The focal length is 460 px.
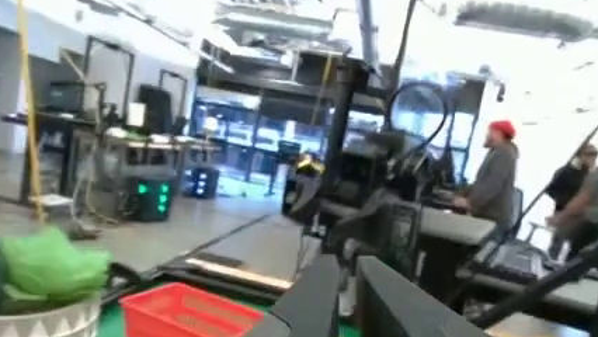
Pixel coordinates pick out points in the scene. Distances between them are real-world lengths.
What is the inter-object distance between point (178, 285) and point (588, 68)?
17.915 ft

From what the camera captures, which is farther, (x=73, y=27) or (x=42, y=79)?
(x=73, y=27)

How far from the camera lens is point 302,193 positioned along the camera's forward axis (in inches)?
23.12

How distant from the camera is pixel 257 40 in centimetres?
580.6

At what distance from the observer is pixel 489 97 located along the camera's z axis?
508.4cm

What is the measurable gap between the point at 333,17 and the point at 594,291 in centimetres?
500.1

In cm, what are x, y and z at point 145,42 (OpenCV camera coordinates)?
(-181.5, -147.4, 547.6)

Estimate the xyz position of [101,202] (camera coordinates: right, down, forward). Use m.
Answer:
(-2.157, 0.380, 4.951)

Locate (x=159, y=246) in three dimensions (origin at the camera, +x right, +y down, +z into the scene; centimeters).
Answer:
(-126.5, 70.8, 407.6)

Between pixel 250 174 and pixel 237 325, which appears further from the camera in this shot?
pixel 250 174

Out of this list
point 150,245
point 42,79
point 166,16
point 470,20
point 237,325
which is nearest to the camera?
point 237,325

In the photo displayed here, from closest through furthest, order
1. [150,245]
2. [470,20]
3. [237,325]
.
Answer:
[237,325] < [150,245] < [470,20]

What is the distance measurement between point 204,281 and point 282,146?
4966 mm

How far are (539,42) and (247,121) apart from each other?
134.23 inches

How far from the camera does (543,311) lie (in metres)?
0.964

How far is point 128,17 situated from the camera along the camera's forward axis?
5407 mm

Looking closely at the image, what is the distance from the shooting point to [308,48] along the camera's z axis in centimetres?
579.3

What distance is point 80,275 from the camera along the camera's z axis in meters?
0.342

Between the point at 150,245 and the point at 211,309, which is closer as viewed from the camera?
the point at 211,309

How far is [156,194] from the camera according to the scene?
5207 mm

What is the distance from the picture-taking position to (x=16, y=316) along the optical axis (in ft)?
1.000

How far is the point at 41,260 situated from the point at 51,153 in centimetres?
540.8

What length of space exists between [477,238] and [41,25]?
17.733 feet
